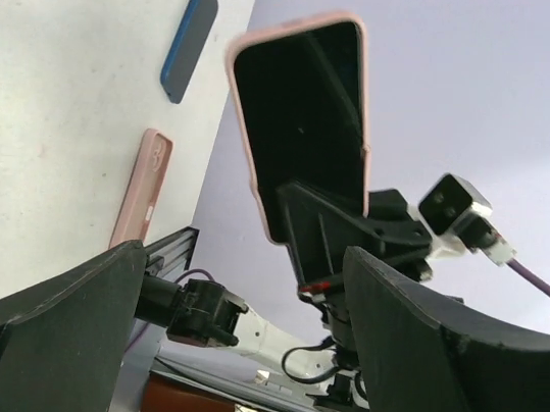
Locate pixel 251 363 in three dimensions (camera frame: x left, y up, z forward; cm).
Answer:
(5.0, -33.6, 85.2)

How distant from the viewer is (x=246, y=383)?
84.2 cm

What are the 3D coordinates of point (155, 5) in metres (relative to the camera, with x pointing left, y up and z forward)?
(0.112, 0.189, 0.371)

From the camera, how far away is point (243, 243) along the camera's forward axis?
861 mm

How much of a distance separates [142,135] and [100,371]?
0.358 metres

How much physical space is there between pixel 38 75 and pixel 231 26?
459 mm

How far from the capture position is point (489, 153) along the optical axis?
82.9 cm

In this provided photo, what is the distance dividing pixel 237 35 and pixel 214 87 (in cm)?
11.0

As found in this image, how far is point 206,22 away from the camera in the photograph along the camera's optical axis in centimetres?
50.4

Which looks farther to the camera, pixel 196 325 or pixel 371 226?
pixel 196 325

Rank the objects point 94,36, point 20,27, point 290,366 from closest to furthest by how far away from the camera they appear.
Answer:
1. point 20,27
2. point 94,36
3. point 290,366

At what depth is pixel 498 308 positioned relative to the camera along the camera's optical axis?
34.79 inches

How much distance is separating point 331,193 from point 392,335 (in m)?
0.175

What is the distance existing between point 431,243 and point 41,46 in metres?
0.289

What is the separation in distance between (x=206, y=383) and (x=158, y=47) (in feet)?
2.267

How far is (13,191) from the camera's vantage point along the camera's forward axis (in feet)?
0.831

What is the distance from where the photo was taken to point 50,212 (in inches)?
11.91

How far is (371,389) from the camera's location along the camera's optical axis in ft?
0.363

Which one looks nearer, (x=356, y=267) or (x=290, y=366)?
(x=356, y=267)

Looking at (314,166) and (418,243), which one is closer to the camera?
(314,166)

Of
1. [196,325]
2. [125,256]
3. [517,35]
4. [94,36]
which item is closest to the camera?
[125,256]

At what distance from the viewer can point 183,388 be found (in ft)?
2.781

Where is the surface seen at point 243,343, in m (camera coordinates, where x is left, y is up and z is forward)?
(0.041, -0.179, 0.521)
